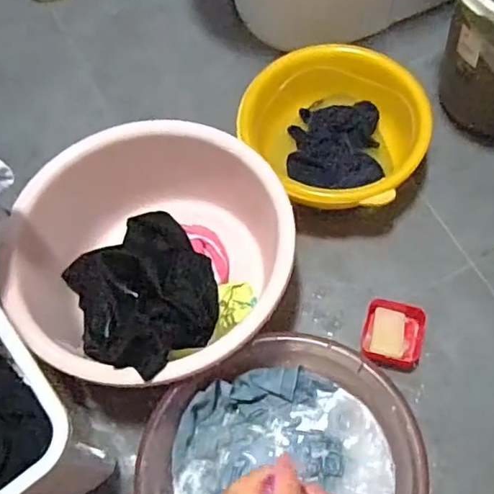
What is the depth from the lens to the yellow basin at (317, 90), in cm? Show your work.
Opposite edges: (235, 126), (434, 126)
Actual size parallel to the image plane: about 32.5 cm
Size in the image = 434 - 235 = 199 px
Focal length: about 560 px
Depth = focal length * actual size / size in the image = 560 * 32.5 / 199 = 91.5 cm
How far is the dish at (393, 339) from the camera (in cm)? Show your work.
Opposite edges: (399, 302), (386, 367)
Actual size parallel to the image plane: about 9.8 cm
Size in the image = sqrt((399 - 386)^2 + (367 - 302)^2) = 66 px
Depth = focal length * actual size / size in the image = 560 * 9.8 / 66 = 83.2 cm
